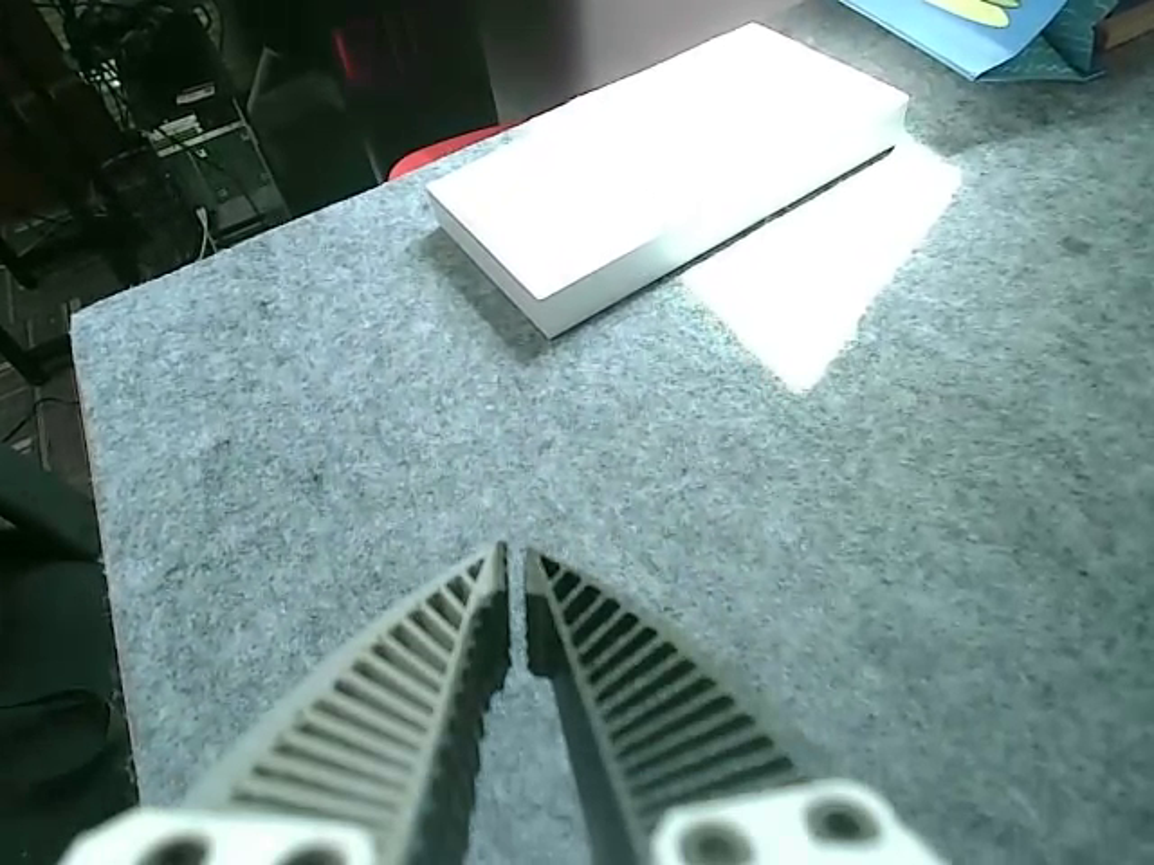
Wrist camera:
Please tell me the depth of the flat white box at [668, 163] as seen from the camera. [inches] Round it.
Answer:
14
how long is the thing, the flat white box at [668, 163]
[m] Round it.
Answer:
0.19
